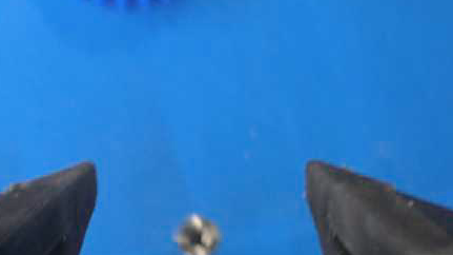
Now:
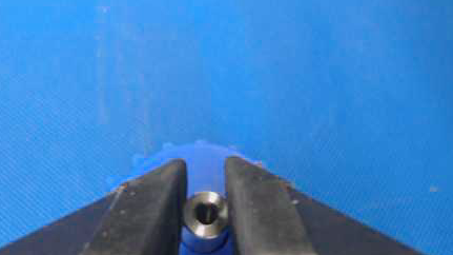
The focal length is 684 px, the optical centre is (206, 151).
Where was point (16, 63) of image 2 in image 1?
out of view
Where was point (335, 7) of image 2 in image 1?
out of view
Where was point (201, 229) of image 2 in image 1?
moved
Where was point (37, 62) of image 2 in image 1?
out of view
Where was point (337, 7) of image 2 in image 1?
out of view
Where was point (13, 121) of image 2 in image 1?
out of view
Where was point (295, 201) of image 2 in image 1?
on the gripper
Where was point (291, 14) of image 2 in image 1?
out of view
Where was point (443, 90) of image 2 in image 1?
out of view
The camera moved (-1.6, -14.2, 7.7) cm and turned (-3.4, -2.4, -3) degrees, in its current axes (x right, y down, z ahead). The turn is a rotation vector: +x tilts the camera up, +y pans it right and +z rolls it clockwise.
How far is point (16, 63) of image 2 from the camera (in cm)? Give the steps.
In image 1: out of view, so can't triangulate
Depth by eye ≈ 23.5 cm
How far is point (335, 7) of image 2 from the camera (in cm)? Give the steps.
In image 1: out of view, so can't triangulate
Depth by eye ≈ 26.0 cm
